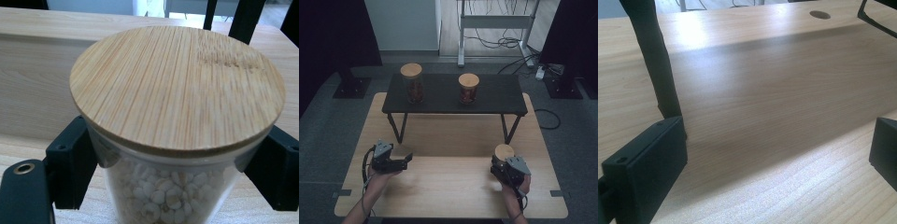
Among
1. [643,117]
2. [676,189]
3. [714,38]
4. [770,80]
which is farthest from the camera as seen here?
[714,38]

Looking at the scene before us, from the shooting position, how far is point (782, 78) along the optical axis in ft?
0.802

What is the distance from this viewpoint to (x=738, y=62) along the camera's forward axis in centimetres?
26.3

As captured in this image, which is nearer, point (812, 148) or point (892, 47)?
point (812, 148)

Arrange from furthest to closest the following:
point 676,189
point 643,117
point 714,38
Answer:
point 714,38
point 643,117
point 676,189

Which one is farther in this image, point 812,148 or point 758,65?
point 758,65

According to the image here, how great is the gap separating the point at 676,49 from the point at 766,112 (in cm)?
16.1

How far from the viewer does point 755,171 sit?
0.157 m

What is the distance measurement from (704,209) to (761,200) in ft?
0.128

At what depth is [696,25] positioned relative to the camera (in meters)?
0.331

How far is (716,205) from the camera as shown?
0.138m

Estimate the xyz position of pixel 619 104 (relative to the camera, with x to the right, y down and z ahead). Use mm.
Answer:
(-122, -7, 200)

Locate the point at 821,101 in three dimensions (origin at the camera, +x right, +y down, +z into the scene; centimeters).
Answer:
(8.2, -1.2, 21.8)

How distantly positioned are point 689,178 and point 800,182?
0.270 feet

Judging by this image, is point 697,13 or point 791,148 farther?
point 697,13

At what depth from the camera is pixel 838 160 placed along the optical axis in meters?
0.167

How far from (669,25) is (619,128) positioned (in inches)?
8.20

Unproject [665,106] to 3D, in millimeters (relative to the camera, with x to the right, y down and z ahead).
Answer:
(-52, -3, 133)

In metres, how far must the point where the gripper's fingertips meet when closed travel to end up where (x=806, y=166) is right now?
0.070

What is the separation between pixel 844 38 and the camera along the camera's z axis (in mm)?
333

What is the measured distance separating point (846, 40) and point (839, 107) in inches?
6.94

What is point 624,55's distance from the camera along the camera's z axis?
259 millimetres

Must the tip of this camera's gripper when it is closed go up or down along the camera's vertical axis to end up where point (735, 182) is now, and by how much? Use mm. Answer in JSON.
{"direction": "down", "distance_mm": 45}

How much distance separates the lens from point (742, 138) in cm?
17.8

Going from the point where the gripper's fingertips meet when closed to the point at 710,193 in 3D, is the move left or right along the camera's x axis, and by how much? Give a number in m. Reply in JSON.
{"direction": "left", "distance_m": 0.043}

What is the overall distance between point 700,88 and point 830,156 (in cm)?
14.6

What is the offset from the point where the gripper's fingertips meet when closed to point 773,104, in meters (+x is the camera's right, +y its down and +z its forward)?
(0.009, -0.014, 0.099)
